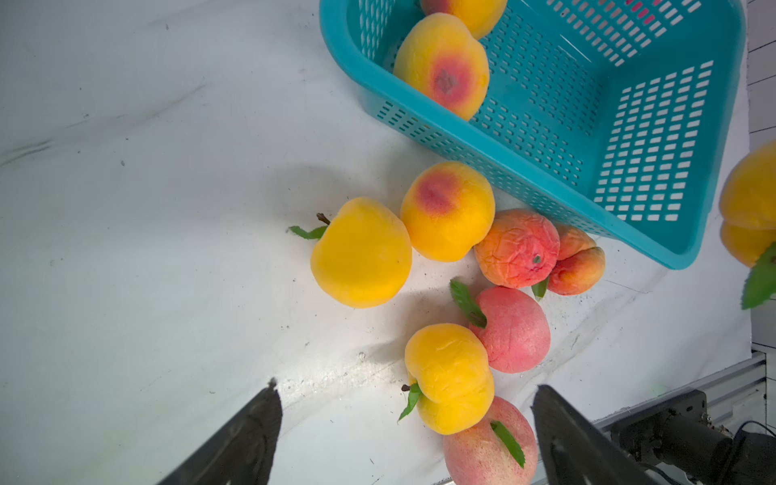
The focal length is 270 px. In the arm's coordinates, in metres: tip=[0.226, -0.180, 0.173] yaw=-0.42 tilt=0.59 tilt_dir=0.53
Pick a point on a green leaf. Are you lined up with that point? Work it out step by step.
Green leaf: pixel (497, 427)
Spot straight below the gripper: (333, 304)
Gap right in the picture ≈ 0.126 m
Gap up in the picture ≈ -0.097 m
Picture right, in the arm's axes = (cos(yaw), sin(yaw)) = (cos(-0.42), sin(-0.42)) = (0.913, -0.408)
Picture up, in the arm's axes = (-sin(yaw), cos(yaw)) = (0.408, 0.913)
Move = gap right × picture right + gap up × picture up = 0.126 × (0.913, -0.408) + (-0.097) × (0.408, 0.913) = (0.075, -0.140) m
Goal = tip + move = (0.226, -0.180) + (0.075, -0.140) = (0.301, -0.320) m
Length of the move = √(0.075² + (-0.140)²) = 0.159 m
Lined up (within 0.02 m)? 0.159 ≥ 0.02, so no
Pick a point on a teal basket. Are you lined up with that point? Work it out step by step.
Teal basket: pixel (596, 130)
Spot straight below the gripper: (333, 304)
Gap right in the picture ≈ 0.313 m
Gap up in the picture ≈ 0.177 m
Picture right, in the arm's axes = (cos(yaw), sin(yaw)) = (cos(-0.42), sin(-0.42)) = (0.913, -0.408)
Picture up, in the arm's axes = (-sin(yaw), cos(yaw)) = (0.408, 0.913)
Move = gap right × picture right + gap up × picture up = 0.313 × (0.913, -0.408) + 0.177 × (0.408, 0.913) = (0.358, 0.034) m
Goal = tip + move = (0.226, -0.180) + (0.358, 0.034) = (0.584, -0.146) m
Length of the move = √(0.358² + 0.034²) = 0.360 m
Lined up (within 0.02 m)? 0.360 ≥ 0.02, so no
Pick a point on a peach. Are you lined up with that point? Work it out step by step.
Peach: pixel (440, 63)
Spot straight below the gripper: (333, 304)
Gap right in the picture ≈ 0.064 m
Gap up in the picture ≈ 0.169 m
Picture right, in the arm's axes = (cos(yaw), sin(yaw)) = (cos(-0.42), sin(-0.42)) = (0.913, -0.408)
Picture up, in the arm's axes = (-sin(yaw), cos(yaw)) = (0.408, 0.913)
Move = gap right × picture right + gap up × picture up = 0.064 × (0.913, -0.408) + 0.169 × (0.408, 0.913) = (0.127, 0.128) m
Goal = tip + move = (0.226, -0.180) + (0.127, 0.128) = (0.353, -0.052) m
Length of the move = √(0.127² + 0.128²) = 0.180 m
Lined up (within 0.02 m)? 0.180 ≥ 0.02, so no
